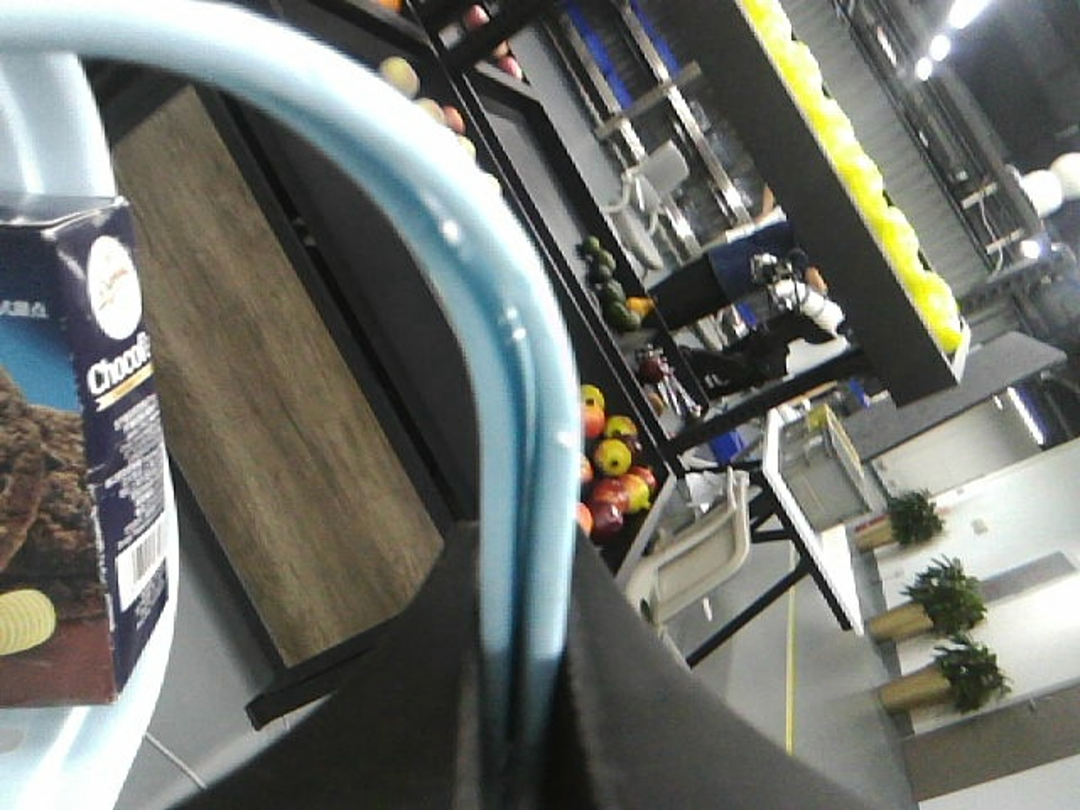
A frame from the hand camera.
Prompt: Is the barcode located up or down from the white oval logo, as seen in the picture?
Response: down

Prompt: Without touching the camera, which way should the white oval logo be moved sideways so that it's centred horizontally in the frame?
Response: right

